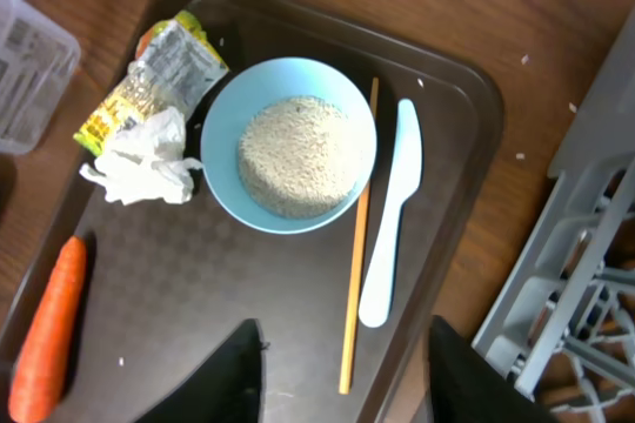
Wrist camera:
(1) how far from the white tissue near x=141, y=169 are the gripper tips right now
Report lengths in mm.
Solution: 247 millimetres
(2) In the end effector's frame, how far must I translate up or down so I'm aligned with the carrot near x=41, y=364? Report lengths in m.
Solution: down: 0.153 metres
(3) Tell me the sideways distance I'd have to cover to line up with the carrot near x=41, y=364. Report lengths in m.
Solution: left: 0.231 metres
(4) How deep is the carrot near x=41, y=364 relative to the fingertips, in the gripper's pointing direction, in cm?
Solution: 13.6 centimetres
